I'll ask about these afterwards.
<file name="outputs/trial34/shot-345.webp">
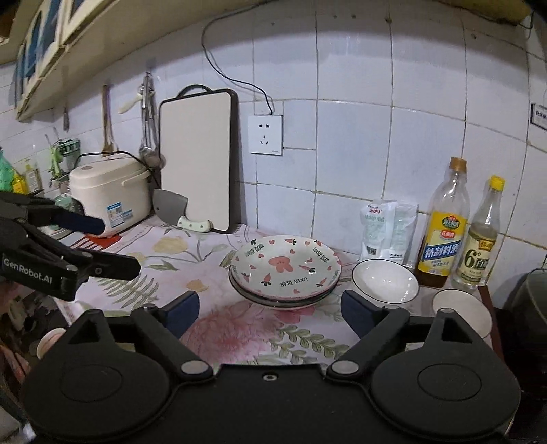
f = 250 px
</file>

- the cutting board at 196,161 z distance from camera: 64.0 cm
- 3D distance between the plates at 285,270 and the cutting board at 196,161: 38.0 cm
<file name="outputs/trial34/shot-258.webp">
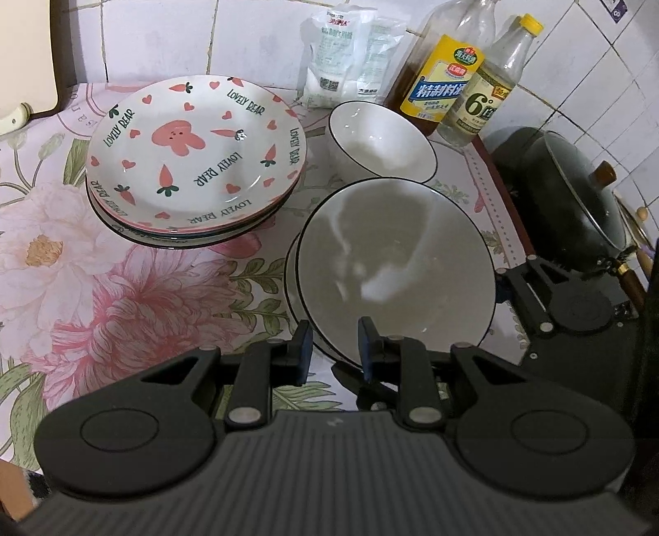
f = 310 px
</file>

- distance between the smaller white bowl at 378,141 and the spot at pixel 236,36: 22.5 cm
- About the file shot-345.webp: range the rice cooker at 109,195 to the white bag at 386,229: 71.0 cm
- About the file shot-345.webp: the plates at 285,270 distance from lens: 49.1 cm
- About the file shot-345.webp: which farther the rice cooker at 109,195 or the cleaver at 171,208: the cleaver
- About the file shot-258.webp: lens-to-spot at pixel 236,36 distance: 29.8 cm
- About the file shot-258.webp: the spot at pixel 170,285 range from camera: 21.9 cm
